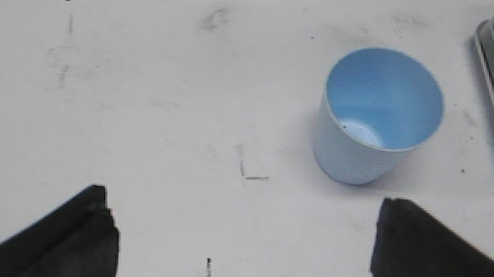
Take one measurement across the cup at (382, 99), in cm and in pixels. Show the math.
Real size ~ 9.7 cm
Opposite edges: (316, 157), (422, 65)
Size in pixels = sqrt((422 - 316)**2 + (157 - 65)**2) = 140 px
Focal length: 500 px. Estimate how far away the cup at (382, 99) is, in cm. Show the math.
Depth = focal length * real size / size in pixels = 500 * 9.7 / 140 = 34.6 cm
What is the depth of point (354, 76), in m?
0.35
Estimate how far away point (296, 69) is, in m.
0.41
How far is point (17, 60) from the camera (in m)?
0.39
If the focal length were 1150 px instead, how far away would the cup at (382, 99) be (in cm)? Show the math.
Depth = focal length * real size / size in pixels = 1150 * 9.7 / 140 = 79.7 cm
